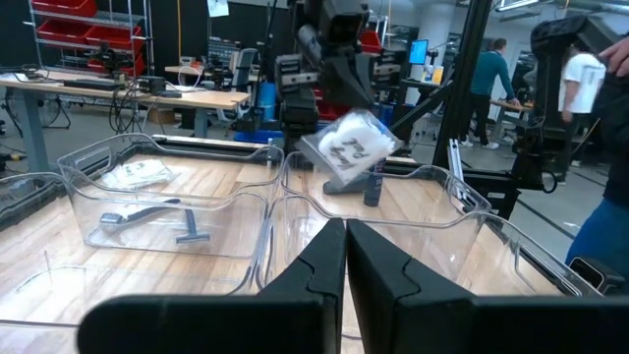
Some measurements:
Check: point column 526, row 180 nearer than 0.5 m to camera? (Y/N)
N
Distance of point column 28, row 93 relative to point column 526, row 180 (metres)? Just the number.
2.74
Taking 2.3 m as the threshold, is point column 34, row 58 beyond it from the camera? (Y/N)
Y
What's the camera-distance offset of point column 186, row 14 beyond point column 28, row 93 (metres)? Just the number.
1.85
